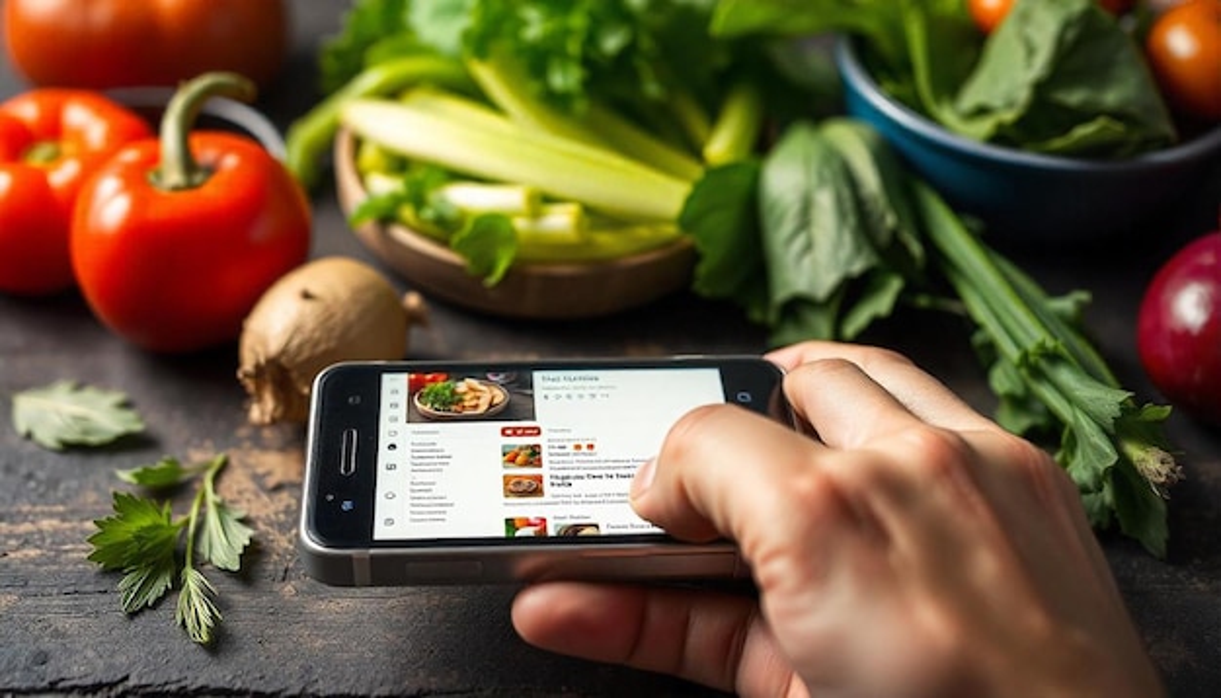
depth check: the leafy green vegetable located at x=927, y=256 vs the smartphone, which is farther the leafy green vegetable
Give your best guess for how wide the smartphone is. Around 66 mm, I'd say.
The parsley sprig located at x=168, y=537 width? Approximately 52 mm.
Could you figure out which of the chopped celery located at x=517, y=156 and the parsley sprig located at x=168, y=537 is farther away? I think the chopped celery.
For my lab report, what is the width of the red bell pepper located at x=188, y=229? Somewhere near 98 mm.
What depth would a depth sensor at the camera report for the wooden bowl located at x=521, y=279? It's roughly 723 mm from the lens.
